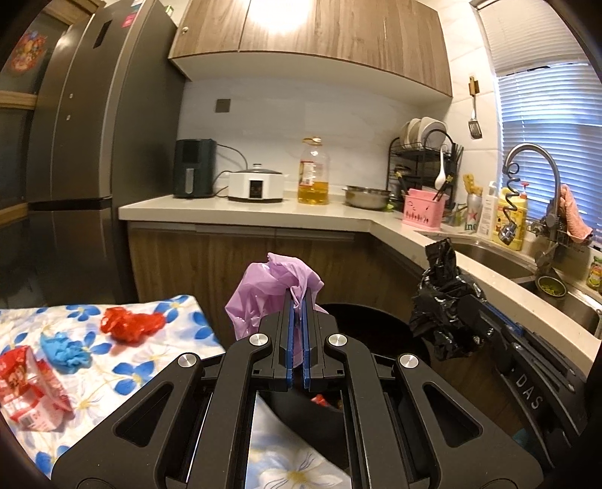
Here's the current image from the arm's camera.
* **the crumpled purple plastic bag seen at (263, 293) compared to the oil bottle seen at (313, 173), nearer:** crumpled purple plastic bag
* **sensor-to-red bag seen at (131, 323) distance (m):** 0.296
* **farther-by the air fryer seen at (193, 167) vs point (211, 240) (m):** 0.198
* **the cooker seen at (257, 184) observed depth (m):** 0.982
